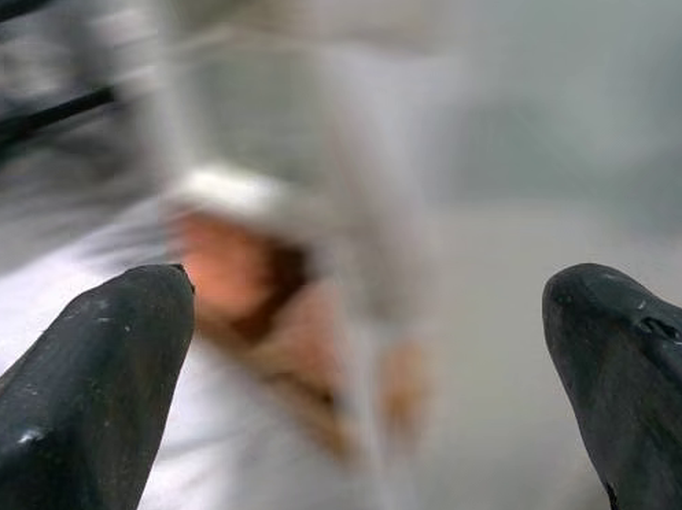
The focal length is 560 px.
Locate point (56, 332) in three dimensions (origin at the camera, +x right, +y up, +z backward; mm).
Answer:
(-36, -10, -70)

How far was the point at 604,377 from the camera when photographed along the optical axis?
3.20 inches

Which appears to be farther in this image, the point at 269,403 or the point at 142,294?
the point at 269,403

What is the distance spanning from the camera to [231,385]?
909 millimetres

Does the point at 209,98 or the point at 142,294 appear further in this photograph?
the point at 209,98

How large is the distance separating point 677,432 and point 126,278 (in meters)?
0.078

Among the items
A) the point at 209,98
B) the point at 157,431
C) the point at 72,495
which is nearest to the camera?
the point at 72,495

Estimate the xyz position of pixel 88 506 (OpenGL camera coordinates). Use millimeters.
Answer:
(-29, -29, -64)

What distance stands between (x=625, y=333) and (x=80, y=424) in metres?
0.069

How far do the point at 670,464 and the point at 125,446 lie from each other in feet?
0.222

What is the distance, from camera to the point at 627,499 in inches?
2.94

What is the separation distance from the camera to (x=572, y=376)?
0.091 meters

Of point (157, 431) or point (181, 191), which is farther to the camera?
point (181, 191)

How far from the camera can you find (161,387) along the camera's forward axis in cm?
8.4

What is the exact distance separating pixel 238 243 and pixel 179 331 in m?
0.849

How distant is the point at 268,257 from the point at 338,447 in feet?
1.059

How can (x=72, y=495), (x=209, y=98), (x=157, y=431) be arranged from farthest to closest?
(x=209, y=98), (x=157, y=431), (x=72, y=495)

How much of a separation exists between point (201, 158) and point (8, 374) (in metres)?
0.810

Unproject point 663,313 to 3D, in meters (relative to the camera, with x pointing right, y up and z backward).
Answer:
(0.044, -0.008, -0.076)

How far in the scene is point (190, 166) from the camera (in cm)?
84.9

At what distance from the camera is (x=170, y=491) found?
0.803 m

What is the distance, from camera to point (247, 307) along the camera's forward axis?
94.2 cm

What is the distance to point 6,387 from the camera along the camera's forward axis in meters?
0.062
